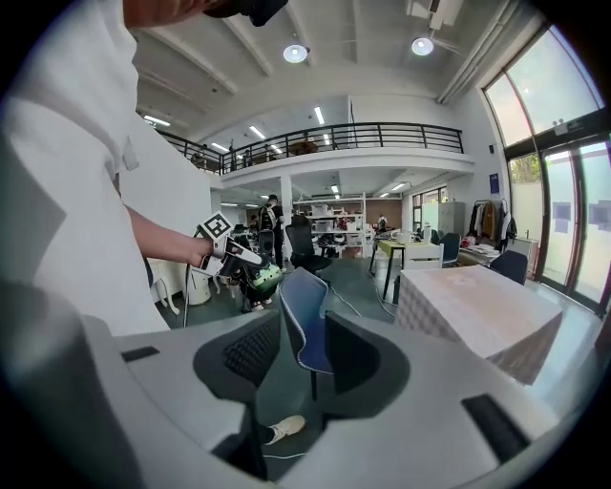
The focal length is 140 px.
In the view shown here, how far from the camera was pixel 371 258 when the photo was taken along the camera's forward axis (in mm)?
2707

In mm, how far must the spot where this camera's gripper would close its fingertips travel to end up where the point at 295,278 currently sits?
629

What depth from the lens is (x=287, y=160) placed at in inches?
138.98

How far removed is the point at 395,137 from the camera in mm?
2989

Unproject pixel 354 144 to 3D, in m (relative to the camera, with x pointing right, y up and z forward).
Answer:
(1.494, 2.869, 3.612)

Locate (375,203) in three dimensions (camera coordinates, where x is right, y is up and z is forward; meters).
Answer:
(3.187, 1.730, 5.877)

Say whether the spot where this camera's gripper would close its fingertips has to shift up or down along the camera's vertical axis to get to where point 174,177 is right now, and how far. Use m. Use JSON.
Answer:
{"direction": "up", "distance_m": 1.050}

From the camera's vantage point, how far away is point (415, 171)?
3.67 metres

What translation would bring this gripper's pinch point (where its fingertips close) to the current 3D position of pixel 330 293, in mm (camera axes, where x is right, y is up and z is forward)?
(420, -709, 1984)

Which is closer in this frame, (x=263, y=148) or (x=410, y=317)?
(x=410, y=317)

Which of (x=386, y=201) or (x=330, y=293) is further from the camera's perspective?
(x=386, y=201)

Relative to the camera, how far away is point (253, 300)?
5.312ft

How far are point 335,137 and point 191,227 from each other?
435.1 centimetres

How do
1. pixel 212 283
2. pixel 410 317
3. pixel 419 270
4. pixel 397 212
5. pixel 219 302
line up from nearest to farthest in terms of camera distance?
pixel 410 317 → pixel 419 270 → pixel 219 302 → pixel 212 283 → pixel 397 212

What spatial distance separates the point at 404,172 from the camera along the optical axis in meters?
3.66

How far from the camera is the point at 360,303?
5.714 feet

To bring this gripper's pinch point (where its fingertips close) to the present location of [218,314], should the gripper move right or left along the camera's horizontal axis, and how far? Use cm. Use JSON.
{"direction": "left", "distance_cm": 108.9}

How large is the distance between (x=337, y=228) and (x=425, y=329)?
3.56 meters

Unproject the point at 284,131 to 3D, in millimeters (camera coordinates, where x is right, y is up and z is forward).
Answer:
(-829, 5053, 5561)

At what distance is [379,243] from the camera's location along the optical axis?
2.04m

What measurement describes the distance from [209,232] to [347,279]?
2543mm

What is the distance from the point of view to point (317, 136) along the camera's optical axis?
3.70m

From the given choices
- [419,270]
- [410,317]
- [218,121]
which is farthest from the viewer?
[218,121]

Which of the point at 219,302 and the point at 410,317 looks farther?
the point at 219,302

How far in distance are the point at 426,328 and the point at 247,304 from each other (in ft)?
5.85

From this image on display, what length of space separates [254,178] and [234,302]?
143.79 inches

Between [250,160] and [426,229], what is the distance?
5.03 m
